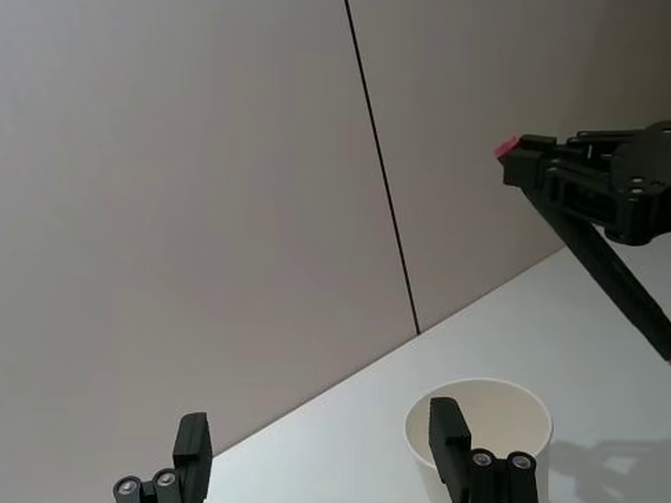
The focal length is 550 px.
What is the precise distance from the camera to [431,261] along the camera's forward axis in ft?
2.072

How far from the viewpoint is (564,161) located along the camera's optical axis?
264mm

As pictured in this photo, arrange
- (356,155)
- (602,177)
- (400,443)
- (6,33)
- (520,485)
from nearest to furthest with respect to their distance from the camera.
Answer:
(520,485), (602,177), (6,33), (400,443), (356,155)

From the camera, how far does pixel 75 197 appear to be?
411mm

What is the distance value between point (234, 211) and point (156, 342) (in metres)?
0.136

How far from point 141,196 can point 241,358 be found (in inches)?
7.27

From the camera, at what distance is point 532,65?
0.645 m

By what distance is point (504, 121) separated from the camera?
644 mm

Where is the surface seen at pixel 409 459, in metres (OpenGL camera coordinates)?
(0.063, -0.177, -0.469)

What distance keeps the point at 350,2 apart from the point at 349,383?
0.384 metres

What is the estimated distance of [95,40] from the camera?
15.65 inches

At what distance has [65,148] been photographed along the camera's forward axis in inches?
15.76

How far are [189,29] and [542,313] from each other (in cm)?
47.2

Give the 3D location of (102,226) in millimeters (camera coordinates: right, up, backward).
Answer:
(-189, 20, -427)

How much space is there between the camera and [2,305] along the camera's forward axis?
0.396m

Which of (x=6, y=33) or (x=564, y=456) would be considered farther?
(x=564, y=456)

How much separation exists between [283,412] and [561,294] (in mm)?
351

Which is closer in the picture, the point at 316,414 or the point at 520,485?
the point at 520,485

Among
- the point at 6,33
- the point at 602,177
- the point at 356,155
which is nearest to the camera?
the point at 602,177

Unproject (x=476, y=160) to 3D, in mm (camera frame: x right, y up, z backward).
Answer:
(161, 105, -636)

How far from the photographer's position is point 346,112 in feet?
1.750

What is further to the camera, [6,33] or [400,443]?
[400,443]

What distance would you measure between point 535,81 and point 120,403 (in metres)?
0.571
